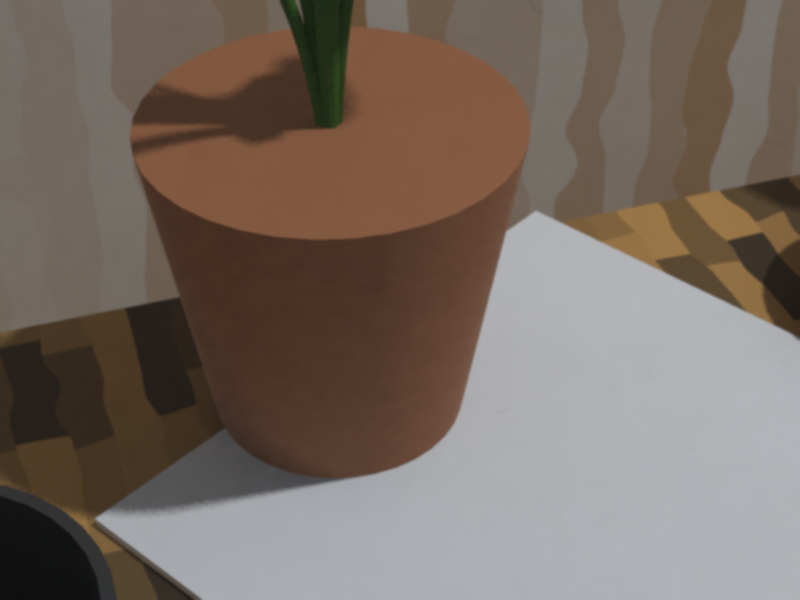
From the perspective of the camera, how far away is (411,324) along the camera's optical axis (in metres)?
0.433

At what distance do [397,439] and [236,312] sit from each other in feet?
0.228

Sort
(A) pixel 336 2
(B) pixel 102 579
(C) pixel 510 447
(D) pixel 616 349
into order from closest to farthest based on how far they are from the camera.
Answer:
(B) pixel 102 579, (A) pixel 336 2, (C) pixel 510 447, (D) pixel 616 349

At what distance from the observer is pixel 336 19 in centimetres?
41.9

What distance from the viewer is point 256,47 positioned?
47.9 cm

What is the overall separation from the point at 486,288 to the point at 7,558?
0.168 metres

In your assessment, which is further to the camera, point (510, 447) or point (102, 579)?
point (510, 447)

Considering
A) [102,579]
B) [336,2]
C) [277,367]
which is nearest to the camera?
[102,579]

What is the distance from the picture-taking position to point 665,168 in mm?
791

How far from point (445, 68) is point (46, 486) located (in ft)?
0.571

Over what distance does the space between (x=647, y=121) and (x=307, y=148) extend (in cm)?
36.8

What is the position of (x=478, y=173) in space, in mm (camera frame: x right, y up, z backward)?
(21, 34, -425)

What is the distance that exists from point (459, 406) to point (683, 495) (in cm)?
7.4

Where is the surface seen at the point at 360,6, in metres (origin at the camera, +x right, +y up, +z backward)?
(-0.017, 0.126, -0.680)

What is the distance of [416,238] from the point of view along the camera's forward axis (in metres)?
0.408

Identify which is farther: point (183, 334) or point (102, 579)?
point (183, 334)

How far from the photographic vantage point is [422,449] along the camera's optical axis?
48.3 centimetres

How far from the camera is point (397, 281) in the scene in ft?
1.371

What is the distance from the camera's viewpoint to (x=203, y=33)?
664 mm

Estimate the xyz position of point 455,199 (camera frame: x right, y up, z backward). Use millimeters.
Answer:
(15, 26, -415)

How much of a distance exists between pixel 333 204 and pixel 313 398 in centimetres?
6.4

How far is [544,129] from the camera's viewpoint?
75.2cm
